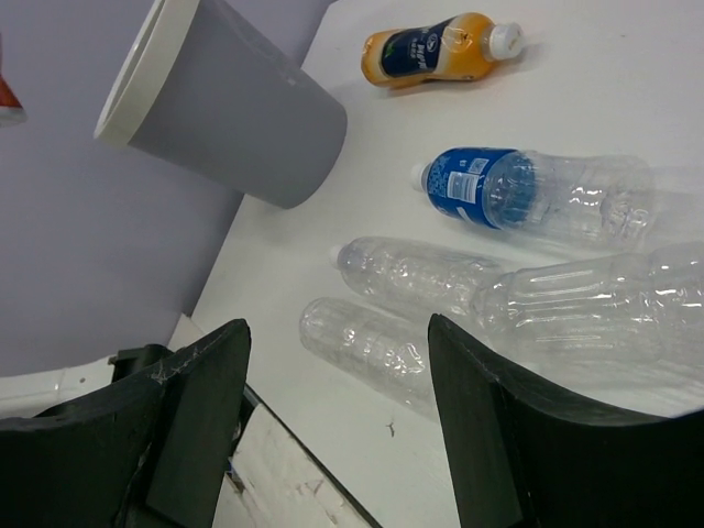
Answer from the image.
Prompt: the bottle at pixel (460, 48) broader than 3 inches
A: Yes
B: No
Response: B: No

Prompt: Give me the range from the camera to the bottle at pixel (460, 48).
A: 16.8 inches
B: 10.0 inches
Response: A: 16.8 inches

